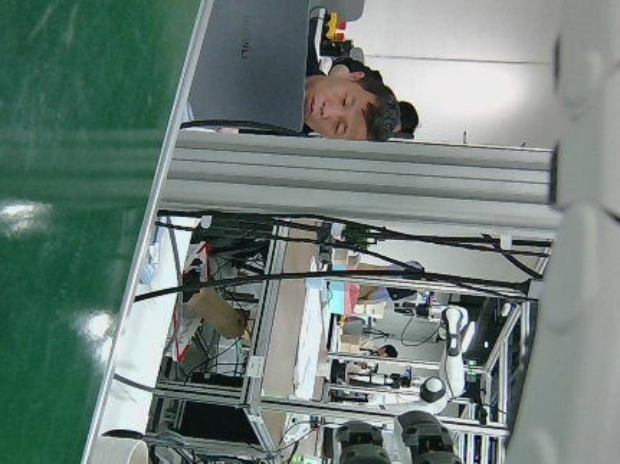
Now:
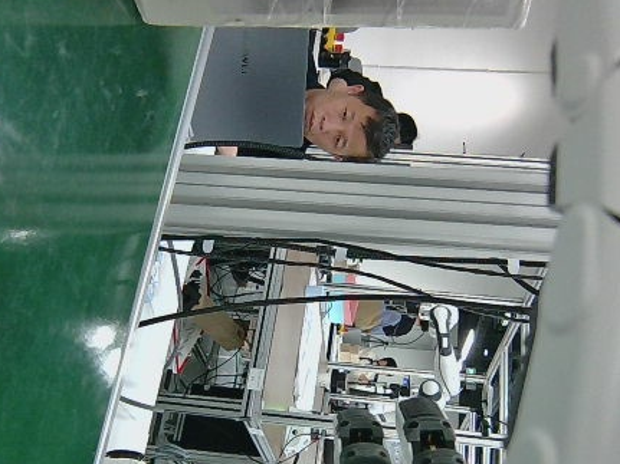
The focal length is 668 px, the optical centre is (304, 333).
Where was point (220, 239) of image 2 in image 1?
[218, 215]
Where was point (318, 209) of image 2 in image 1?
[314, 184]
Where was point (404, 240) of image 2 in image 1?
[398, 216]
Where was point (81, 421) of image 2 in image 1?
[79, 377]
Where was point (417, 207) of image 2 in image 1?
[411, 183]
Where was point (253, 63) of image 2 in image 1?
[254, 48]
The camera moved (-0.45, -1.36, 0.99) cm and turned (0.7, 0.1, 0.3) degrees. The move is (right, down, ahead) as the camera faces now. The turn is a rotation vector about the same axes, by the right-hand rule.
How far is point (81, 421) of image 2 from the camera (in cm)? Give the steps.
Same point in image 1: (79, 377)
Lens distortion: small
With the camera's turn undone = (79, 377) rotated by (-0.7, -0.1, -0.3) degrees = (78, 386)
Parallax in y = 386 - 421 = -35 px
Pixels from centre = 386 - 333 = 53 px
Depth = (focal length × move down - pixels from centre × move ahead) / parallax = (668 × (-1.36) - 53 × 0.99) / (-35) = (-908.48 - 52.47) / (-35) = -960.95 / (-35) = 27.5 cm
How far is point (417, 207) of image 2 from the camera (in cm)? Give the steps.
Same point in image 1: (411, 183)
Lens distortion: small
With the camera's turn undone = (411, 183) rotated by (-0.7, -0.1, -0.3) degrees = (409, 191)
Parallax in y = 191 - 207 = -16 px
Pixels from centre = 191 - 333 = -142 px
Depth = (focal length × move down - pixels from centre × move ahead) / parallax = (668 × (-1.36) - (-142) × 0.99) / (-16) = (-908.48 - (-140.58)) / (-16) = -767.9 / (-16) = 48.0 cm
